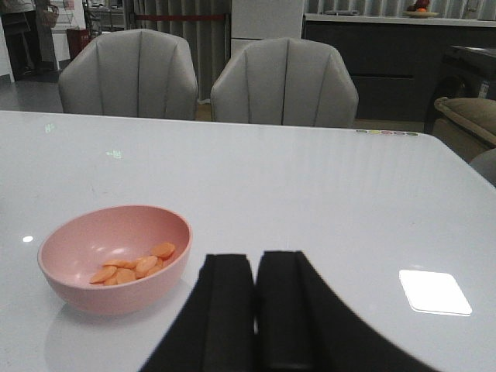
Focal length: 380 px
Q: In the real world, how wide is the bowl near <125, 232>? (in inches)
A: 4.8 in or so.
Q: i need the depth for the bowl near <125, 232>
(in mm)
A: Approximately 409 mm.
